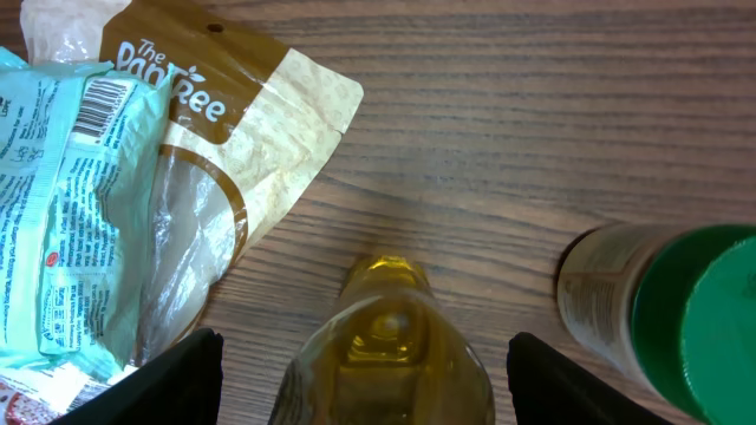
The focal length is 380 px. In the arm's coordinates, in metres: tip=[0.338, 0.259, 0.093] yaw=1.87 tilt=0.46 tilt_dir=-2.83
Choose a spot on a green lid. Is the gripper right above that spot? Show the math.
Green lid: pixel (693, 307)
Where the gripper would land: (376, 285)
Offset right in the image ≈ 0.091 m
Offset up in the image ≈ 0.009 m (measured parallel to the ground, though from here the point appears below the landing spot)
Image right, in the arm's axes = (cos(yaw), sin(yaw)) = (cos(1.87), sin(1.87)) = (-0.295, 0.956)
Image up, in the arm's axes = (-sin(yaw), cos(yaw)) = (-0.956, -0.295)
Move = offset right · image right + offset up · image up = 0.091 · (-0.295, 0.956) + 0.009 · (-0.956, -0.295) = (-0.035, 0.084) m
Target = tip + move = (0.338, 0.259) + (-0.035, 0.084) = (0.303, 0.343) m
Distance to move = √((-0.035)² + 0.084²) = 0.091 m
Lined up (within 0.02 m)? 0.091 ≥ 0.02, so no
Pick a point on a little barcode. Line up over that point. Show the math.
Little barcode: pixel (106, 92)
Where the gripper would land: (376, 285)
Offset right in the image ≈ -0.104 m
Offset up in the image ≈ 0.081 m
Image right, in the arm's axes = (cos(yaw), sin(yaw)) = (cos(1.87), sin(1.87)) = (-0.295, 0.956)
Image up, in the arm's axes = (-sin(yaw), cos(yaw)) = (-0.956, -0.295)
Move = offset right · image right + offset up · image up = -0.104 · (-0.295, 0.956) + 0.081 · (-0.956, -0.295) = (-0.047, -0.123) m
Target = tip + move = (0.338, 0.259) + (-0.047, -0.123) = (0.291, 0.136) m
Distance to move = √((-0.047)² + (-0.123)²) = 0.132 m
Already lined up (within 0.02 m)? 0.132 ≥ 0.02, so no
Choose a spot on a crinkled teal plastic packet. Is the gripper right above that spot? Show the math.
Crinkled teal plastic packet: pixel (83, 112)
Where the gripper would land: (376, 285)
Offset right in the image ≈ -0.110 m
Offset up in the image ≈ 0.073 m
Image right, in the arm's axes = (cos(yaw), sin(yaw)) = (cos(1.87), sin(1.87)) = (-0.295, 0.956)
Image up, in the arm's axes = (-sin(yaw), cos(yaw)) = (-0.956, -0.295)
Move = offset right · image right + offset up · image up = -0.110 · (-0.295, 0.956) + 0.073 · (-0.956, -0.295) = (-0.037, -0.127) m
Target = tip + move = (0.338, 0.259) + (-0.037, -0.127) = (0.301, 0.132) m
Distance to move = √((-0.037)² + (-0.127)²) = 0.132 m
Lined up (within 0.02 m)? 0.132 ≥ 0.02, so no
